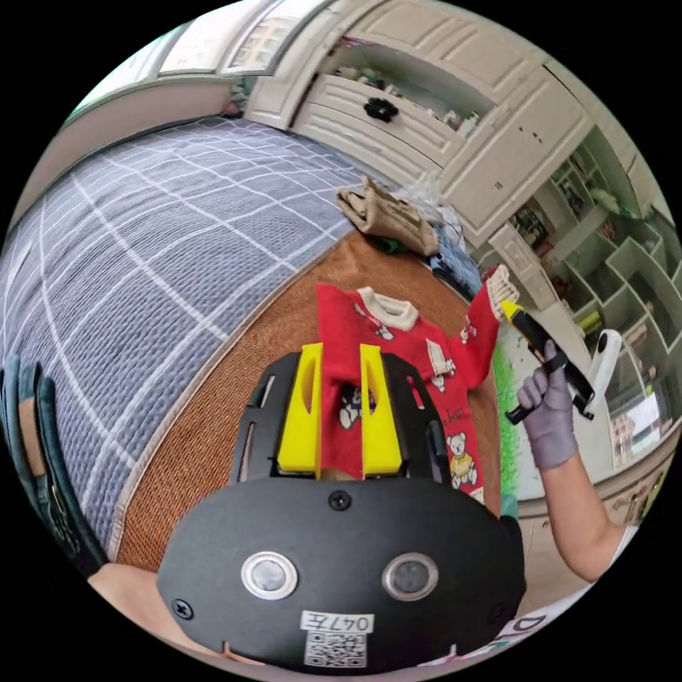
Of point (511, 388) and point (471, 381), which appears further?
point (511, 388)

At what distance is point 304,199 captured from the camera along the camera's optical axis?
3.094 feet

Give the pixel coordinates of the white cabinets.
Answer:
(454, 107)

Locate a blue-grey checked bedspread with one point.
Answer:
[163, 234]

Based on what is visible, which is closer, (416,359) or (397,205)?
(416,359)

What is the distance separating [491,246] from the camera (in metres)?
1.846

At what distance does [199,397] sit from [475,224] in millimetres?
2823

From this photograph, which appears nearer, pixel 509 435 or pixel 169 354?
pixel 169 354

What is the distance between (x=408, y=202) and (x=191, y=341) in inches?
68.99

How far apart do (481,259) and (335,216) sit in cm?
213.9

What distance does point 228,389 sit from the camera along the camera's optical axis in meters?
0.379

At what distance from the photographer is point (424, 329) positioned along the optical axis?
2.530ft

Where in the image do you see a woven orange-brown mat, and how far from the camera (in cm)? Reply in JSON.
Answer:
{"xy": [234, 398], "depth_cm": 37.8}

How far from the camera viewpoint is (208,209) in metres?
0.603

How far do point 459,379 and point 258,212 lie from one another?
44.03 inches

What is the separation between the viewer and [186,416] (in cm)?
30.9

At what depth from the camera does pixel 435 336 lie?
2.578 ft

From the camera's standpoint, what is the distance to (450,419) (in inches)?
24.88

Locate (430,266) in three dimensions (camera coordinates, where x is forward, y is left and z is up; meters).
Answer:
(1.201, -0.584, 0.541)

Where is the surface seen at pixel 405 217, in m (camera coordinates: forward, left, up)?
(1.078, -0.397, 0.823)

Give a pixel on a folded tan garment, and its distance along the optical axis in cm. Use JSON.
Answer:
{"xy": [386, 212], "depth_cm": 91.1}

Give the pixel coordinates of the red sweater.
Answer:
(415, 359)
